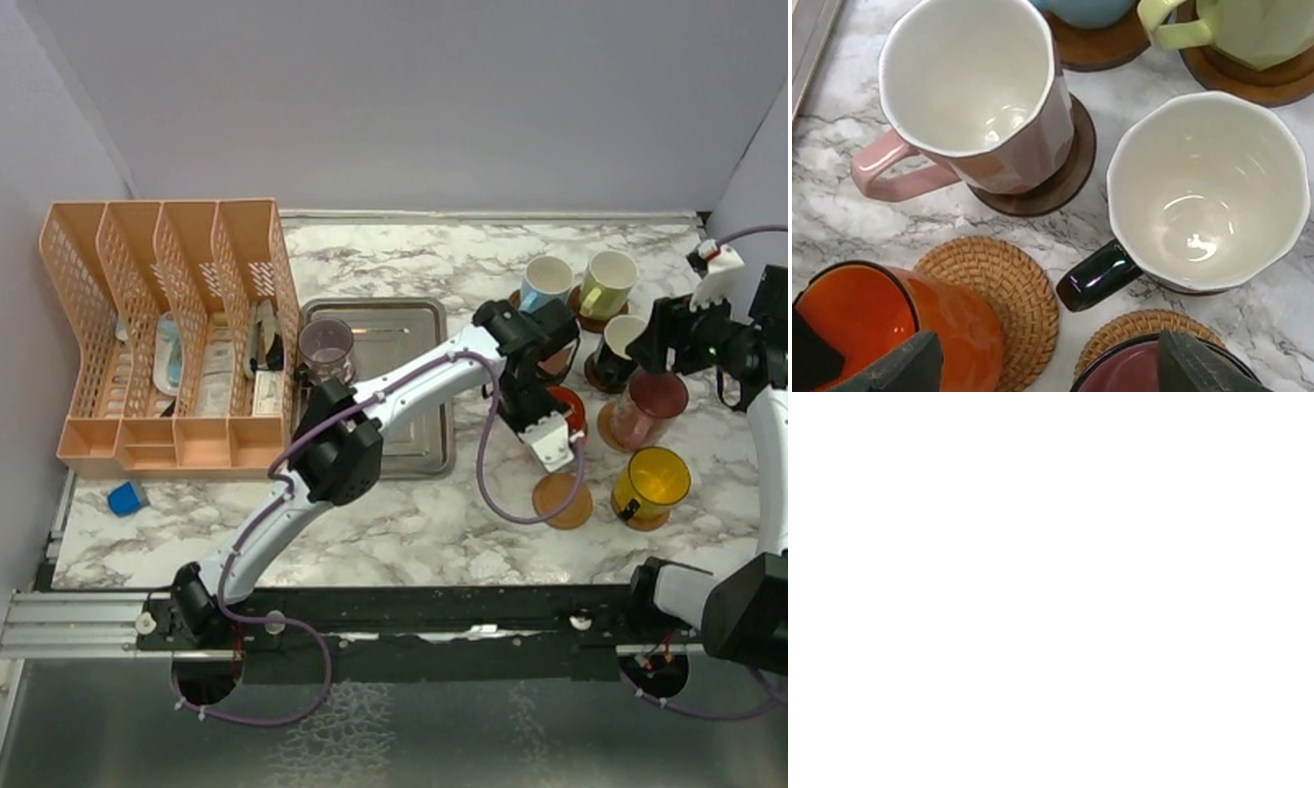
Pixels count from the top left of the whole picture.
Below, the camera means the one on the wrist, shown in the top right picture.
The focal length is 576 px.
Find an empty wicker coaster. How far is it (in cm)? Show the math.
Pixel: (1001, 300)
Edge pixels: (961, 236), (1038, 375)
Apparent span = √((1038 − 961)² + (375 − 236)²) = 159 px
Real span ≈ 10.2 cm
Distance from the camera = focal length × real span ÷ apparent span = 576 × 10.2 ÷ 159 = 37.0 cm
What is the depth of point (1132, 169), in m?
0.260
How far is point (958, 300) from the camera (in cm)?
30.5
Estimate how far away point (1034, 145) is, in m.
0.275
